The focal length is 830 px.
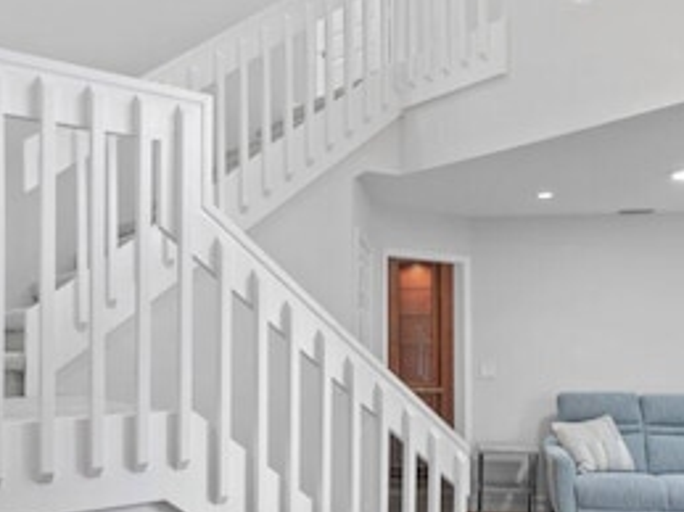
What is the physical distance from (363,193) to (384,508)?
2505mm

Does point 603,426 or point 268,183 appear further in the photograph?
point 603,426

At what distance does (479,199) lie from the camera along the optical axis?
18.9 feet

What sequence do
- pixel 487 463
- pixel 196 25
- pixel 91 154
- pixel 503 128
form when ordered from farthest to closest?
1. pixel 487 463
2. pixel 196 25
3. pixel 503 128
4. pixel 91 154

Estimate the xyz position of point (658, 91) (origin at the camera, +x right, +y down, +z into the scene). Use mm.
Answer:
(1300, -665, 3398)

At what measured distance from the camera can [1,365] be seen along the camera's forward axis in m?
2.22

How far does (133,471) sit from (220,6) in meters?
3.62

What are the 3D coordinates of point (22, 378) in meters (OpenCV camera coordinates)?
(-1.19, 0.47, 3.10)

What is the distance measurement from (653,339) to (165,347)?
13.4ft

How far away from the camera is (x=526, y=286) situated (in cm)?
662

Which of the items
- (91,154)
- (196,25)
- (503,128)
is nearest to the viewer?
(91,154)

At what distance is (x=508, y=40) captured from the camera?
13.7 feet

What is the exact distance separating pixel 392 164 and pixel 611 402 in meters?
2.70

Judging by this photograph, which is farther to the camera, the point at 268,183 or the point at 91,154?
the point at 268,183

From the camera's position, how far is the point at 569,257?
6.58 metres

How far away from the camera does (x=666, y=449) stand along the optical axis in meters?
5.88

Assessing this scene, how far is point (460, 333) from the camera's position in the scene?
664 centimetres

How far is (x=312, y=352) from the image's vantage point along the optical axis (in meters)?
3.00

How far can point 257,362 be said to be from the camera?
276 centimetres

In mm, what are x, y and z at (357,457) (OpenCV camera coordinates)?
(62, 746, 2973)

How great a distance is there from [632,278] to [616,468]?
1605 millimetres

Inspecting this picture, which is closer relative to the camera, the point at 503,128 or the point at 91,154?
the point at 91,154

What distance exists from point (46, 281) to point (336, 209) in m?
2.56
